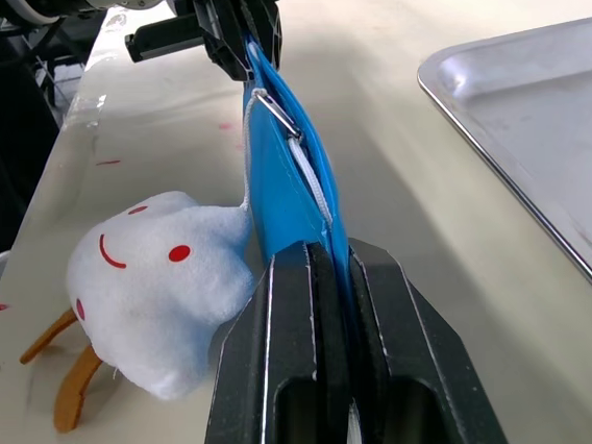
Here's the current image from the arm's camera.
[request] How far is the spot at pixel (145, 300) from me, looking through this camera?
[reply] 133 millimeters
[request] Which is closest to the camera between the blue fabric at pixel (291, 187) and the spot at pixel (508, 49)?
[reply] The blue fabric at pixel (291, 187)
[request] How far is the spot at pixel (10, 350) from me, looking through this camera?
[reply] 169 millimeters
[request] Tell me the depth offset from the spot at pixel (371, 439) to the spot at pixel (63, 313).
[reply] 116 millimeters
